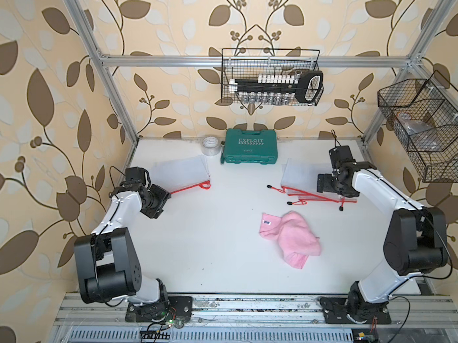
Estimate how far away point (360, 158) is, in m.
1.155
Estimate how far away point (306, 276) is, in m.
0.836
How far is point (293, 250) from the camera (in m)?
0.814
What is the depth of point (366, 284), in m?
0.636
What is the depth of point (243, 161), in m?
1.107
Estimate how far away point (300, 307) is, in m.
0.764
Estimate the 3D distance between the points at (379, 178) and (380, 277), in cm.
23.7
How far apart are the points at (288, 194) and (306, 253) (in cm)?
25.3
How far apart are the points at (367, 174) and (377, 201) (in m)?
0.079
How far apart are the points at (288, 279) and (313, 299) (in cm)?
9.5
